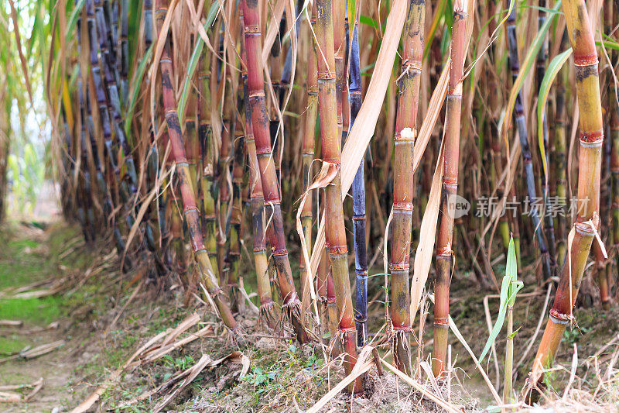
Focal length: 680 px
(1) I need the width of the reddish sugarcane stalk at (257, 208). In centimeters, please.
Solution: 3.3cm
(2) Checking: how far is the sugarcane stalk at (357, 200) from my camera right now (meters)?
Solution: 1.638m
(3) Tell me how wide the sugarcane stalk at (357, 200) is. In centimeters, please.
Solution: 2.8cm
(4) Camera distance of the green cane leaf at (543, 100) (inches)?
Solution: 68.9in
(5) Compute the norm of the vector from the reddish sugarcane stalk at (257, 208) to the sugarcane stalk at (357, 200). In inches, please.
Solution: 16.7in
